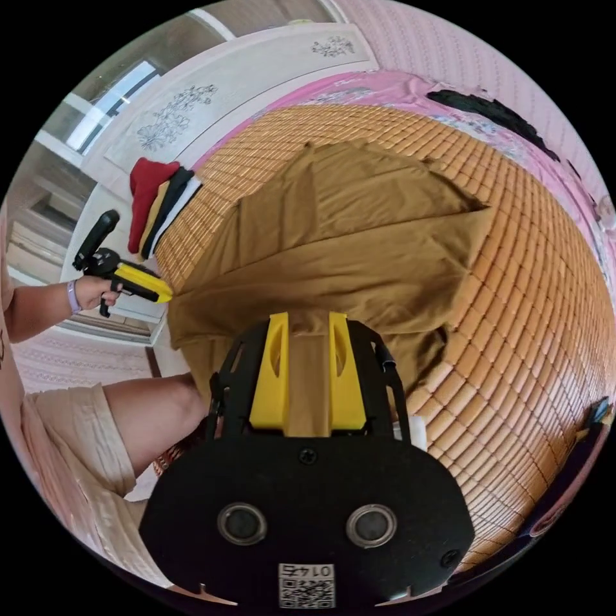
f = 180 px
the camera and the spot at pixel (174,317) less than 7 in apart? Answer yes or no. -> no
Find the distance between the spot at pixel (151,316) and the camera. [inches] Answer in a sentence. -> Along the camera's viewing axis, the spot at pixel (151,316) is 42.4 in out.
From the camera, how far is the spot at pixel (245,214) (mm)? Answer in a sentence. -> The spot at pixel (245,214) sits 296 mm from the camera.
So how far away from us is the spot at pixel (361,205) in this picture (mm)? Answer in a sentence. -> Measured from the camera, the spot at pixel (361,205) is 224 mm away.
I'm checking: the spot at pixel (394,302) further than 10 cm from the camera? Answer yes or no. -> yes
